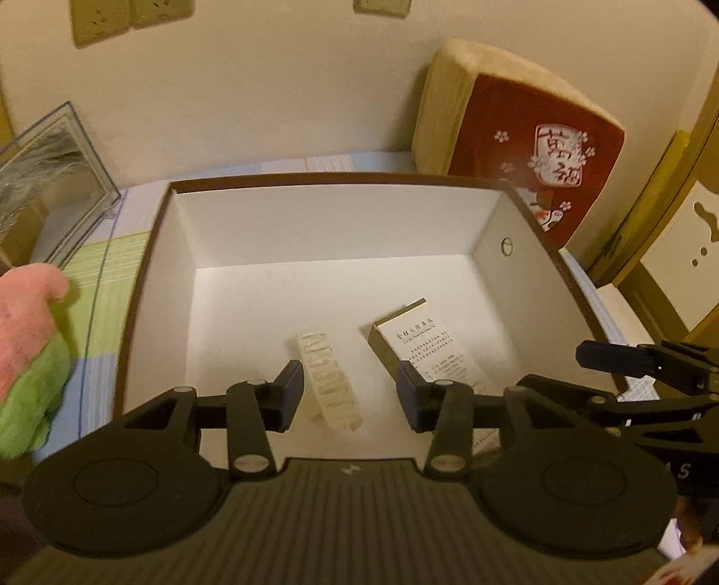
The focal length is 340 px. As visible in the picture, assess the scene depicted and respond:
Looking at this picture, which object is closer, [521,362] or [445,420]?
[445,420]

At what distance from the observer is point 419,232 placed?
0.360 m

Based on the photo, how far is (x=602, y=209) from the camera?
1022 mm

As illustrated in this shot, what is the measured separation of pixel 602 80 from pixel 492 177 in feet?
2.010

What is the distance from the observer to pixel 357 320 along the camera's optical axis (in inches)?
13.07

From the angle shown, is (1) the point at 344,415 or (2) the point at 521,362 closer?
(1) the point at 344,415

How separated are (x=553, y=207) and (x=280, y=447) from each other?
1.400 feet

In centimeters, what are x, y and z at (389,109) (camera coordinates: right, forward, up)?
(6.4, 48.9, 28.7)

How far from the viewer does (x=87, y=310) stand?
0.292 m

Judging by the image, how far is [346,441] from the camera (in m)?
0.255

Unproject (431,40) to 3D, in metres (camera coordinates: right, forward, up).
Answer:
(0.125, 0.405, 0.379)

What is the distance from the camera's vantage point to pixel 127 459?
52 mm

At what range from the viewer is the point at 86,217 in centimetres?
34.1

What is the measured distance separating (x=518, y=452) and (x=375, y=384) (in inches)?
9.37

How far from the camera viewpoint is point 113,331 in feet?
0.933

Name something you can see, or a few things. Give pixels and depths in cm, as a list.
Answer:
- pale toothed hair clip (325,376): 24.6 cm
- open white cardboard box (517,225): 31.6 cm
- carton (425,346): 28.0 cm

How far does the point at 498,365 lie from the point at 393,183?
8.30 inches

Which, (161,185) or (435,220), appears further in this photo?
(161,185)
